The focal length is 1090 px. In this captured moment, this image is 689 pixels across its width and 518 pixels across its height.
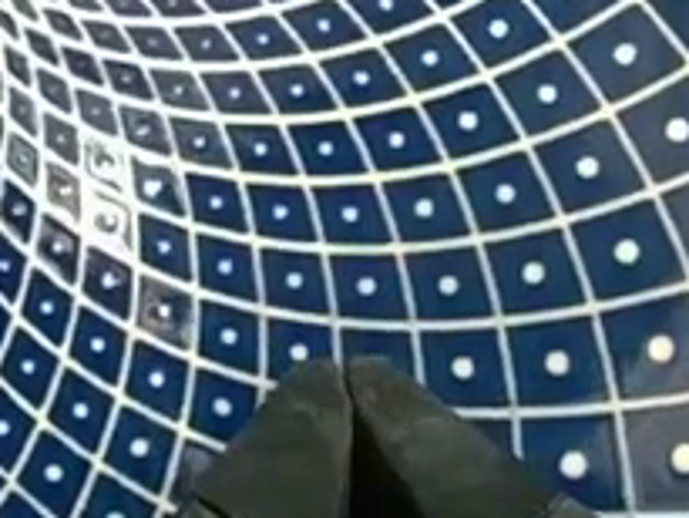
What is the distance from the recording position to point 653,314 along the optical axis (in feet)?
0.400

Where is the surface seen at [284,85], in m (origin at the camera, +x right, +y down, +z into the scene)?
(-0.008, -0.021, 0.134)

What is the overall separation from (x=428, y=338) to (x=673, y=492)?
0.101 feet

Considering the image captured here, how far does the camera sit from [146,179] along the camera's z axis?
0.441ft

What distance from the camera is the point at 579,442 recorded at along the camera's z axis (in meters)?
0.122

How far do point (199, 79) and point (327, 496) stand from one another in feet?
0.237

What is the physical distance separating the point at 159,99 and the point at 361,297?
0.035 meters

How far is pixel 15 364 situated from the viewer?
0.135m

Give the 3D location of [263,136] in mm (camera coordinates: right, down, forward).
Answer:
(-10, -15, 133)

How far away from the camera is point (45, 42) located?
137 millimetres

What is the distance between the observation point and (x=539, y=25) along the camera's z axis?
129 millimetres

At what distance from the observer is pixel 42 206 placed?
13.6cm

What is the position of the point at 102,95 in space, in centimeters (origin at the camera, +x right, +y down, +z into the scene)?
(-3.1, -2.1, 13.6)

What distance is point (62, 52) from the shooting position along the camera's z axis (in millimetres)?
136

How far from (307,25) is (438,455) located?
0.067 metres

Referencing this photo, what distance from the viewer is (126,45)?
5.36 inches

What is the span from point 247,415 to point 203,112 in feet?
0.122
